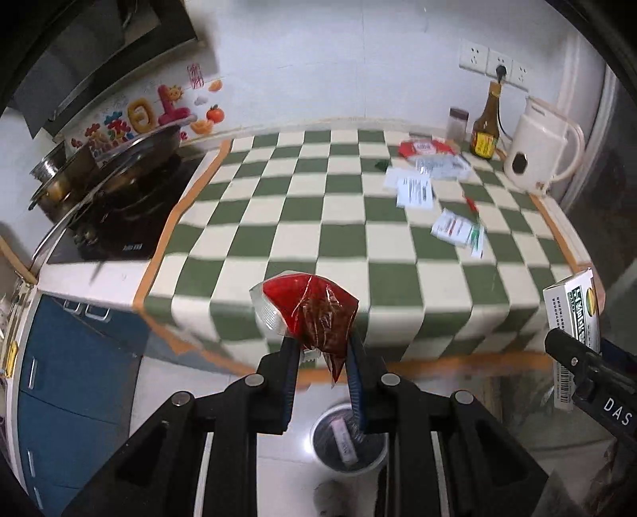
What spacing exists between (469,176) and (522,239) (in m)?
0.209

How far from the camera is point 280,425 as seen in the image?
0.207ft

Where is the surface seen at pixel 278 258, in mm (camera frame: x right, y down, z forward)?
(-62, -17, 364)

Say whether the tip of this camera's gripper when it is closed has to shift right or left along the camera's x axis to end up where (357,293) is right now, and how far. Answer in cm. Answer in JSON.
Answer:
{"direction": "right", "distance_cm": 5.0}

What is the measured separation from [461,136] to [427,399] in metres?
0.706

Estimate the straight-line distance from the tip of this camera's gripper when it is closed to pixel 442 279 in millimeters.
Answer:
260

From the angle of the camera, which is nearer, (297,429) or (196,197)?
(196,197)

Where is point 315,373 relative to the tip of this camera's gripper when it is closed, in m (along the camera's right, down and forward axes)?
(-0.008, 0.149, 0.278)

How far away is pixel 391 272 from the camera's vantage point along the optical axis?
334mm

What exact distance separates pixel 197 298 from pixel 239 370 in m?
0.181

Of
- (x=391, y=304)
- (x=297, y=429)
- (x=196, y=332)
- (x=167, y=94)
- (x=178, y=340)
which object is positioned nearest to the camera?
(x=391, y=304)

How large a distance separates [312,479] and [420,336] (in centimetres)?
85.4

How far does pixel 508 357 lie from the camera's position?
0.386m

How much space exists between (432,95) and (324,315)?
27.56 inches

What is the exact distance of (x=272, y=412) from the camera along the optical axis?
0.218ft

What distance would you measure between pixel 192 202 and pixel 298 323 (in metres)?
0.486

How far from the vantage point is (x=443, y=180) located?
0.461m

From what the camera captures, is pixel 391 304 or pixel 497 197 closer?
pixel 391 304

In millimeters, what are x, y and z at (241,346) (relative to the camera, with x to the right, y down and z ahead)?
(-124, 120, 358)

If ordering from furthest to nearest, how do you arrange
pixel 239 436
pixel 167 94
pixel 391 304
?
pixel 167 94, pixel 391 304, pixel 239 436

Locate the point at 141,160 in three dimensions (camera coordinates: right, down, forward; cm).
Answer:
(-36.5, -22.5, 36.3)

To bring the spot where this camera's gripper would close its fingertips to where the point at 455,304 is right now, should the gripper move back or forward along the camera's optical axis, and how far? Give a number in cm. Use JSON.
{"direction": "forward", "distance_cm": 16.4}

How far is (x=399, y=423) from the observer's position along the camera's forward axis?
5.6cm

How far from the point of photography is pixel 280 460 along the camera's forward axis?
76.6 centimetres

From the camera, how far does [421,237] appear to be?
368mm

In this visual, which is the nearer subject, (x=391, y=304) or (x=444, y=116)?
(x=391, y=304)

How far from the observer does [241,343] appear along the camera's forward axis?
1.160ft
